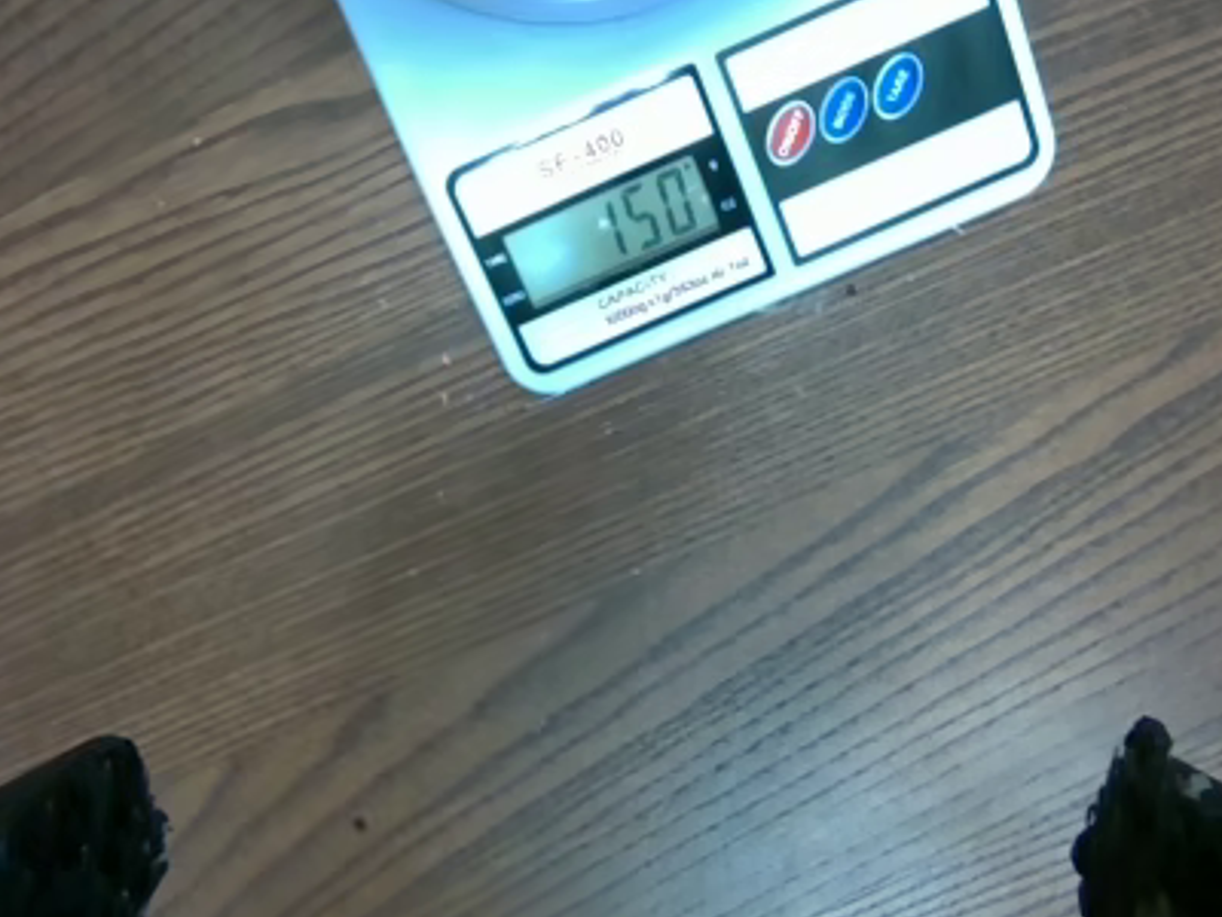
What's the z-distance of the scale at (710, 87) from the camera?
Its depth is about 24.5cm.
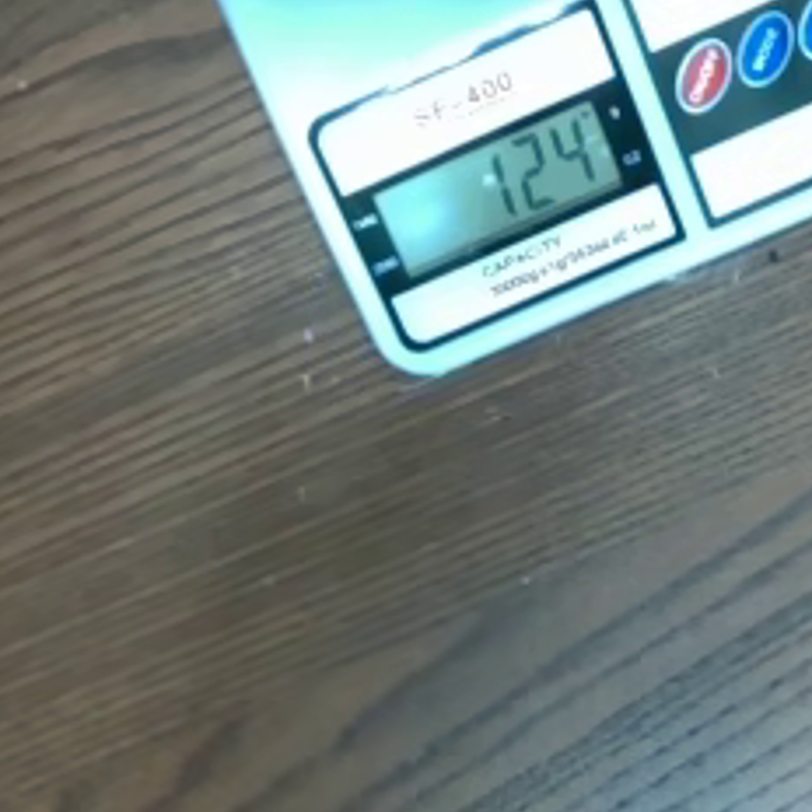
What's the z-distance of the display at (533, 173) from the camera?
Its depth is about 25.2cm.
